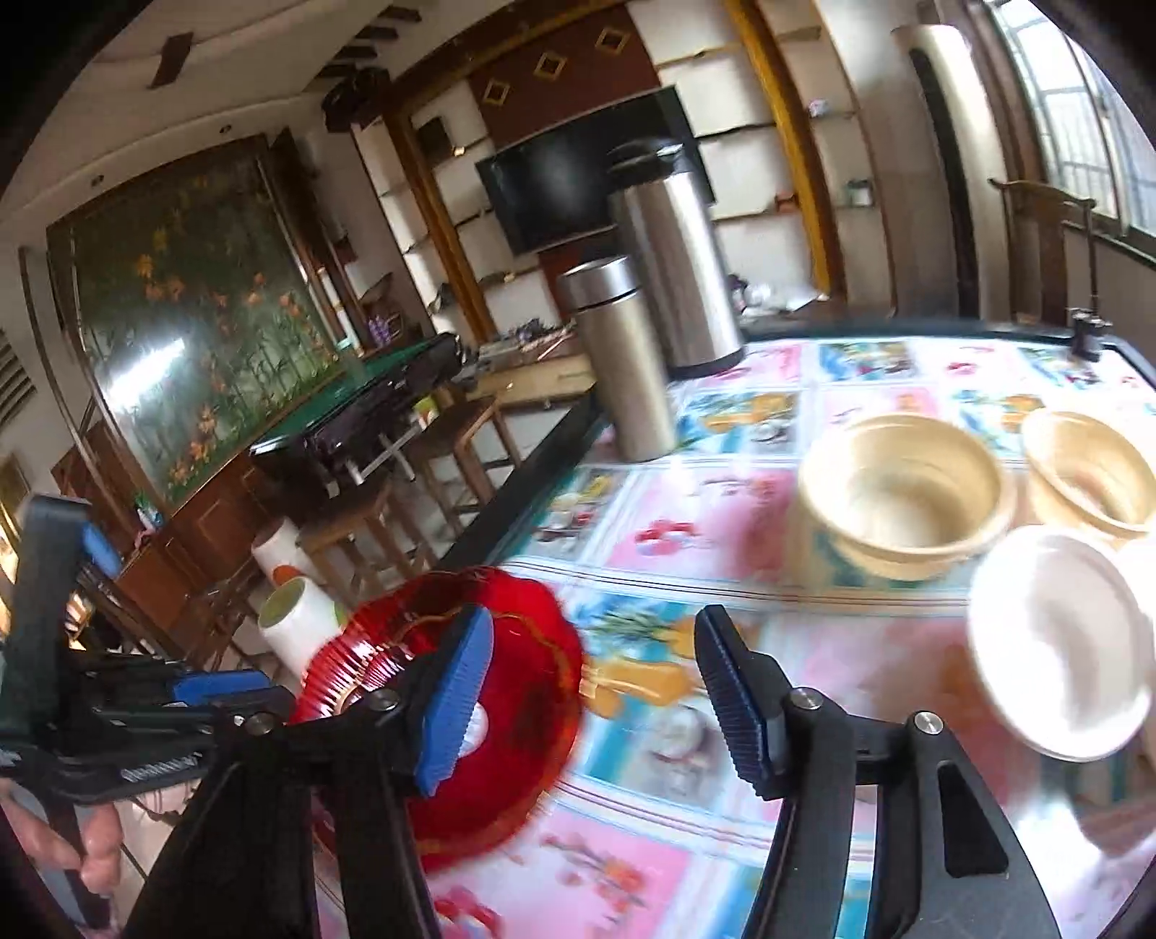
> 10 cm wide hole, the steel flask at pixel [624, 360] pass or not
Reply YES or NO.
YES
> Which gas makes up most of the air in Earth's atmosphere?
Nitrogen makes up most of the air in Earth's atmosphere.
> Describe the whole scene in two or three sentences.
A table with a pink and blue patterned cover holds a red dish, several pale bowls and two metallic flasks, with black gripper jaws in the foreground. Behind it is a living space with a wall-mounted TV between shelves, wooden stools and a large green panel decorated with orange flowers. Daylight comes in through a window on the right.
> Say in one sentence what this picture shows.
A gripper with blue-padded jaws is held over a table with a colourful patterned cover, where bowls, a red dish and two metallic flasks stand.
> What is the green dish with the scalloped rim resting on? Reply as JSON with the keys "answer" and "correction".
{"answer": "a table with a patterned cover", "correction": "The dish with the scalloped rim is red, not green."}
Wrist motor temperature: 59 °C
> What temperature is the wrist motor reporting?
The wrist motor is reporting 59 °C.
